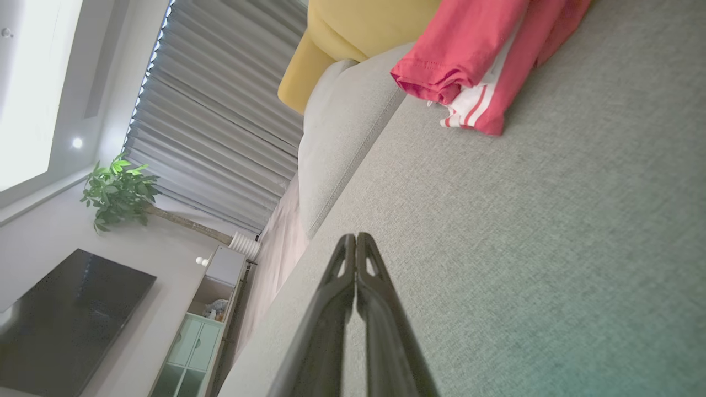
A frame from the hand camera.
depth diff the spot at column 224, row 105 - the spot at column 538, row 306 (metres) = 3.23
depth diff the spot at column 445, row 300 - the spot at column 618, row 257 (metres) = 0.06
depth diff the spot at column 260, row 154 - the spot at column 77, row 264 (metres) = 1.44
the spot at column 148, row 155 observed depth (metres) = 3.50
3D distance between the spot at column 618, row 257 and the spot at column 224, row 105 (metres) = 3.94
